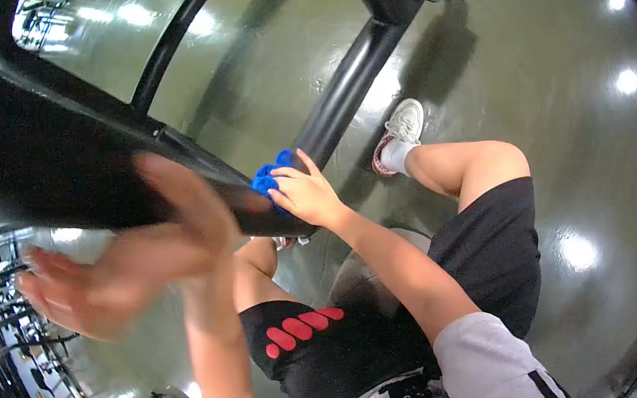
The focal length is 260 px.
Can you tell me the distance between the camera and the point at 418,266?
0.273 metres

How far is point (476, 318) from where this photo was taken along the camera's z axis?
19.2cm

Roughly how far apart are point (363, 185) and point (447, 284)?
0.547m

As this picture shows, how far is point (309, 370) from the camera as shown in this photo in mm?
324

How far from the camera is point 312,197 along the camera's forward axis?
41.9cm

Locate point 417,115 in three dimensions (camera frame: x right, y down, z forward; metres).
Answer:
(0.279, -0.240, 0.668)

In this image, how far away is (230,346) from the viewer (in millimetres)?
200

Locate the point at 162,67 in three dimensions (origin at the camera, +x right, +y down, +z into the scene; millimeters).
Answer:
(-466, -417, 610)

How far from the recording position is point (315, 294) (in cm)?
80.8

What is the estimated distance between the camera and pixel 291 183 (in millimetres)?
433

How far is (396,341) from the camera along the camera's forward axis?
0.327 m

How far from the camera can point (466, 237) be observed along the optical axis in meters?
0.321

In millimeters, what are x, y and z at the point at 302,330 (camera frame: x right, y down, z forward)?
(-24, 195, 349)
